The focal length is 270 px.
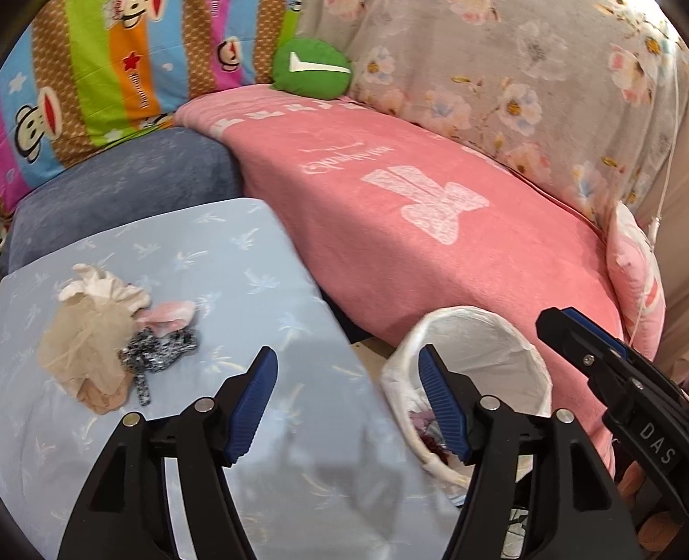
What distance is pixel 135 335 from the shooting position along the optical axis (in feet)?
0.757

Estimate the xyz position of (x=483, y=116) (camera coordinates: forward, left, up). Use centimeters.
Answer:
(73.1, -47.5, 56.2)

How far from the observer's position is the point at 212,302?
31.3cm

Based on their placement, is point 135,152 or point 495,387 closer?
point 495,387

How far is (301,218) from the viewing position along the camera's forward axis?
1.807ft

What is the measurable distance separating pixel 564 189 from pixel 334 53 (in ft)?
3.512

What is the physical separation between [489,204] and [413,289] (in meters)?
0.315

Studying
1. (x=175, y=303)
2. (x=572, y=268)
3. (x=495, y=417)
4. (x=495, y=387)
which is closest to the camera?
(x=495, y=417)

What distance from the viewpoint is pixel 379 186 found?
48.4cm

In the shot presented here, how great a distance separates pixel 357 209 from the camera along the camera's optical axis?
448 mm

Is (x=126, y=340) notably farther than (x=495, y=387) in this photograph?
No

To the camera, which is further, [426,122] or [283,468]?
[426,122]

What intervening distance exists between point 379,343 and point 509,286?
0.978 feet

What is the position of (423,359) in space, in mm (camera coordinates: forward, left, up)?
(111, -34, -34)

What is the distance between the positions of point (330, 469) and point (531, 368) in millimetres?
315

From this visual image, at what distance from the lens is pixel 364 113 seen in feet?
2.908

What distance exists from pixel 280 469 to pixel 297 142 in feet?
2.021

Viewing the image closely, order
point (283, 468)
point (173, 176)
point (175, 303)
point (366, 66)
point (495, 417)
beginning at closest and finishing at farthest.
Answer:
point (495, 417) < point (283, 468) < point (175, 303) < point (173, 176) < point (366, 66)

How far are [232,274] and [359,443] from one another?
0.862ft

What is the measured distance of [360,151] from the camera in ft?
1.986

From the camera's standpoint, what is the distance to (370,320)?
521 millimetres

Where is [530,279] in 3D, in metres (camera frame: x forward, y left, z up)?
(0.406, -0.331, 0.000)

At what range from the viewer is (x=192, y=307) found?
11.26 inches
